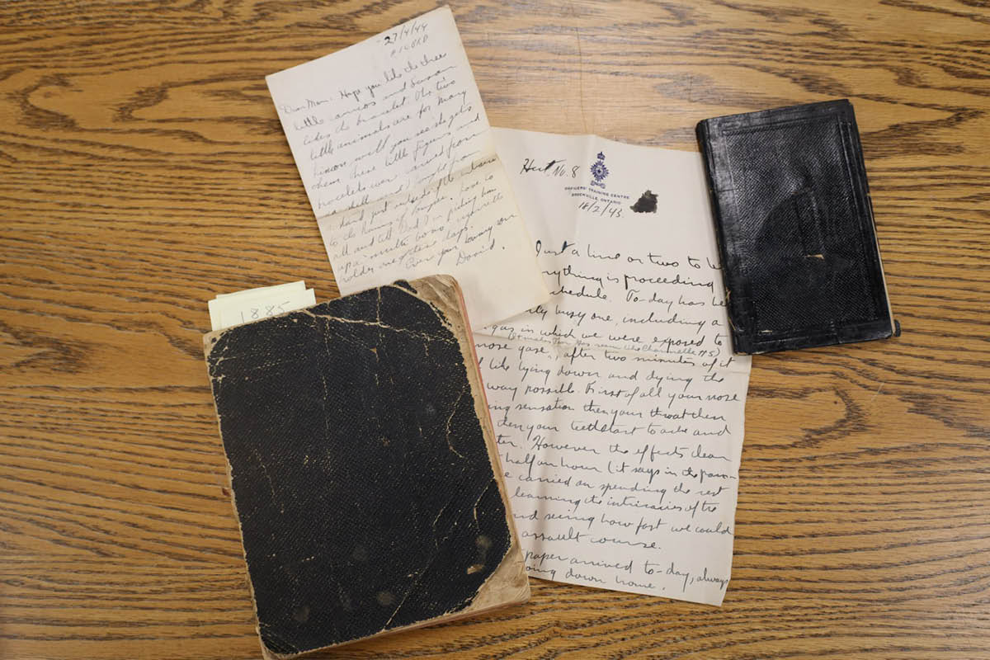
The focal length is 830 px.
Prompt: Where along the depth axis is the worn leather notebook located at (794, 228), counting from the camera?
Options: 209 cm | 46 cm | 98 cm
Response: 46 cm

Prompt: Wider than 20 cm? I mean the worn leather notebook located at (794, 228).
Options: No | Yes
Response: No

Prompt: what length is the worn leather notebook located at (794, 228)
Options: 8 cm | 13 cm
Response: 13 cm

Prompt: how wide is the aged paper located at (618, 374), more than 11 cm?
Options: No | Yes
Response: Yes

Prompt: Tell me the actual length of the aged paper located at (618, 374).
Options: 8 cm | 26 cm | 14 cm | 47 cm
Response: 26 cm

